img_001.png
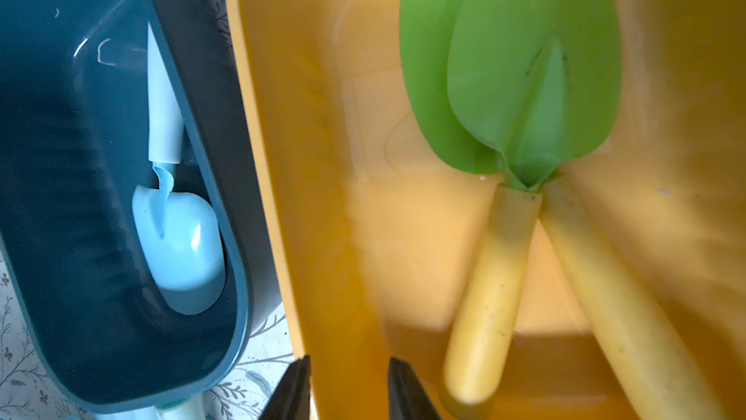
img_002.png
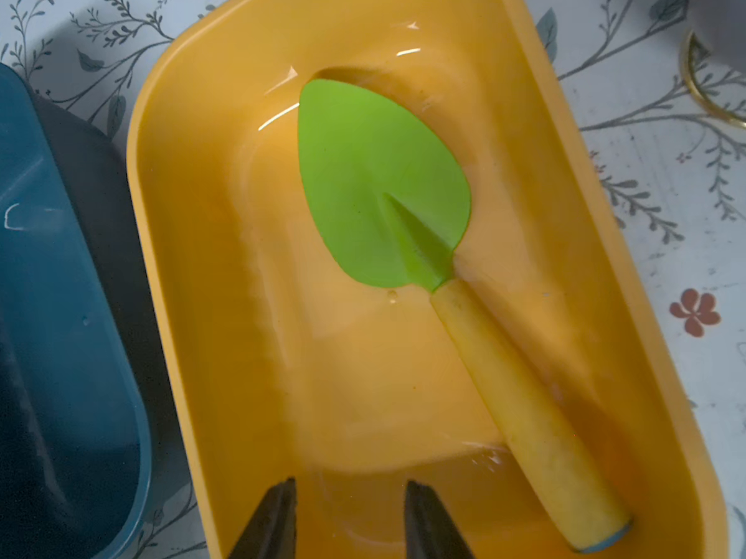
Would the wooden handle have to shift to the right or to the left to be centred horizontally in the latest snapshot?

left

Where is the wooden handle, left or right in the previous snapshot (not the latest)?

right

